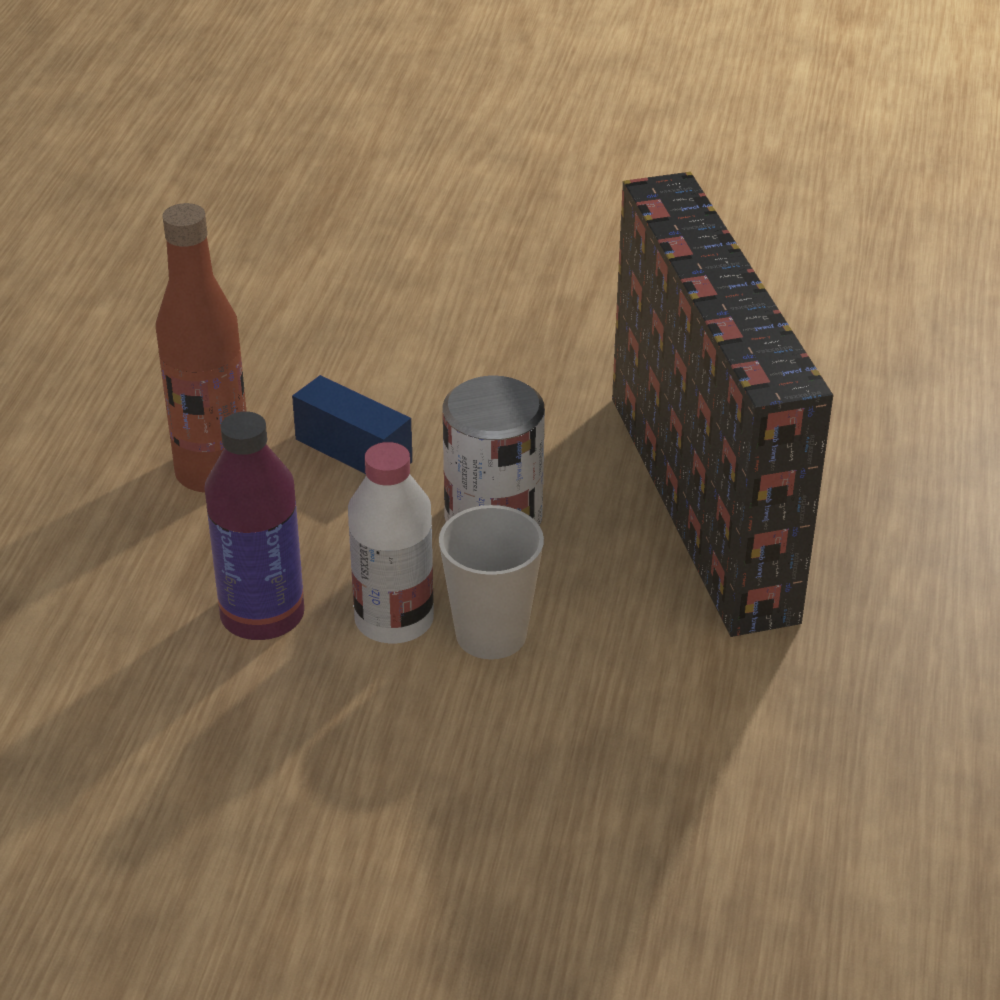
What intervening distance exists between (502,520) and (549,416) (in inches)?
9.39

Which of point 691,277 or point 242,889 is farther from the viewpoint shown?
point 691,277

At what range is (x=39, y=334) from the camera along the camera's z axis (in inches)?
66.87

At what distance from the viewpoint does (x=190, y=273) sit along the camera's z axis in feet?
4.68

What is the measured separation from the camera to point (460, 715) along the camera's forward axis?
4.468 ft

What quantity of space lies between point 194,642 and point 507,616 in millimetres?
226

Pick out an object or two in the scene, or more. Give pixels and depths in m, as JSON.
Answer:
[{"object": "block", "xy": [346, 422], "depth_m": 1.538}]

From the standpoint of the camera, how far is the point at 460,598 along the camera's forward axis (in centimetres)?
136.7

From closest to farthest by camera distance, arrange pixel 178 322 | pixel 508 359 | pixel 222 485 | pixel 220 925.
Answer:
pixel 220 925 < pixel 222 485 < pixel 178 322 < pixel 508 359

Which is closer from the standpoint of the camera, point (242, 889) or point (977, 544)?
point (242, 889)

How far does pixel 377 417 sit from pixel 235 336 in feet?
0.44

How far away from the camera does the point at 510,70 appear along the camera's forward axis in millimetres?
2054

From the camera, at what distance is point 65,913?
1233mm

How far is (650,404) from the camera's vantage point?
1.52 meters

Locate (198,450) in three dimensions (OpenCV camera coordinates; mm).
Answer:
(-228, -37, 1514)

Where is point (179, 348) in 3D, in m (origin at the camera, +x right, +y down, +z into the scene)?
(-0.232, -0.110, 1.454)

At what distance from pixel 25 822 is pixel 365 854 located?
22.1 cm

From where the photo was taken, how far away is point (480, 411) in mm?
1439
